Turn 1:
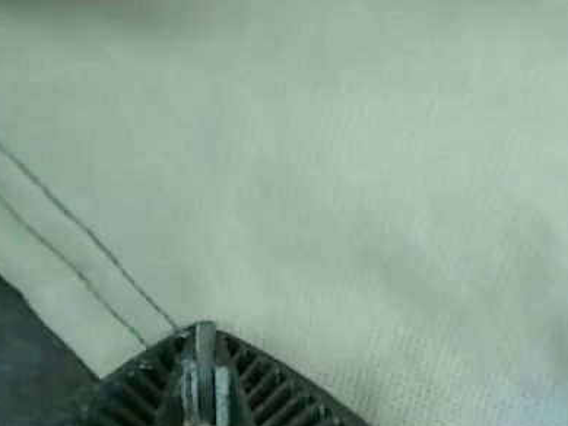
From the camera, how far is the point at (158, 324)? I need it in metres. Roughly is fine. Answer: 0.14m.
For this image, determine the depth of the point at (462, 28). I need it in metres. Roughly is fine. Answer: 0.15m.
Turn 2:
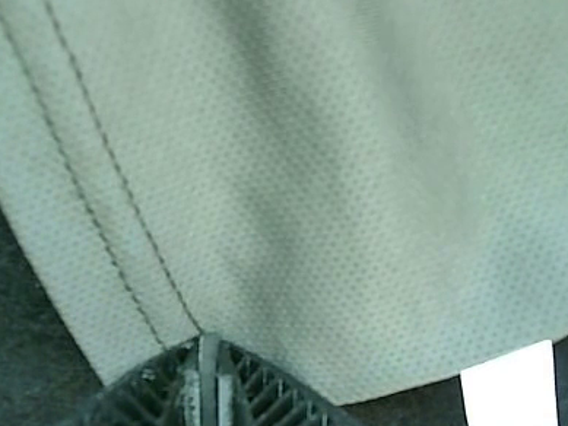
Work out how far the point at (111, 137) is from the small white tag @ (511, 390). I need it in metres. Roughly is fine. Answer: 0.11m.
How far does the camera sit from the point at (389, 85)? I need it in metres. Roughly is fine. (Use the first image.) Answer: 0.15m.
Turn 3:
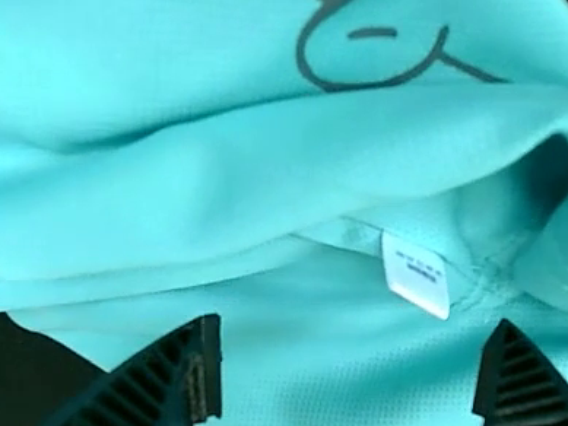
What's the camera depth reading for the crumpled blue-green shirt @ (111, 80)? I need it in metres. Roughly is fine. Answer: 0.13m.
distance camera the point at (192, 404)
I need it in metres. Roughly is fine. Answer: 0.12m.
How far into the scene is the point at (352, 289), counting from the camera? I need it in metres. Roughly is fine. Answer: 0.16m.
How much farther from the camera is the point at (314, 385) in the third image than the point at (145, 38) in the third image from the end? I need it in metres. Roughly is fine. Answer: 0.04m.
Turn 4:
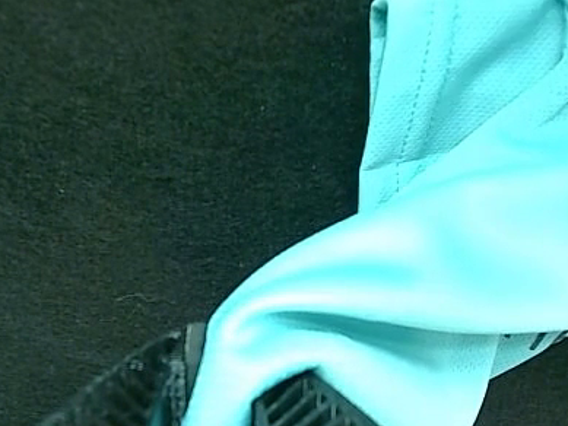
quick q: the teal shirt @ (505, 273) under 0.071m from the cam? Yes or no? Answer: No.
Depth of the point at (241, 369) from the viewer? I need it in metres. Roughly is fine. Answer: 0.11m.
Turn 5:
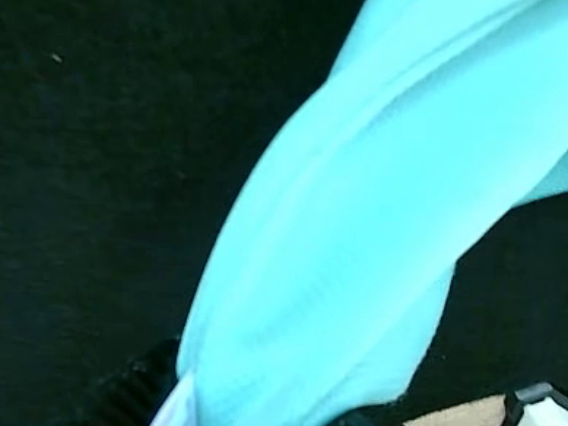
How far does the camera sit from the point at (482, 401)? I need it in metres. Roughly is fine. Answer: 0.22m.
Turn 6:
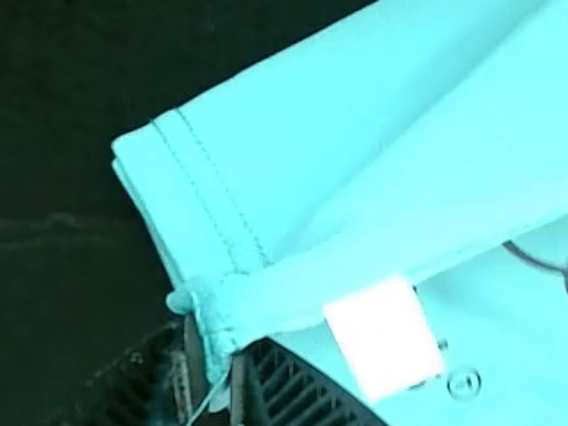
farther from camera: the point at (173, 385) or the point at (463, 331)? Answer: The point at (463, 331).
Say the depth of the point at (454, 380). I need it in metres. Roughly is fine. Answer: 0.19m.
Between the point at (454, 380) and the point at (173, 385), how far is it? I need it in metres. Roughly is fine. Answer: 0.11m.
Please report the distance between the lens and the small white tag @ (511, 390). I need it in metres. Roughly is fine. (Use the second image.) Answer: 0.15m.
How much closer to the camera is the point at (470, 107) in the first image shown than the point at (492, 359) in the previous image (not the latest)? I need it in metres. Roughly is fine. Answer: 0.07m.
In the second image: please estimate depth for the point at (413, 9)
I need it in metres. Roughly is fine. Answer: 0.15m.
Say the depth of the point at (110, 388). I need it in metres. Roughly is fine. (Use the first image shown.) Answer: 0.11m.
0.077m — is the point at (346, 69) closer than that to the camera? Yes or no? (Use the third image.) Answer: No.
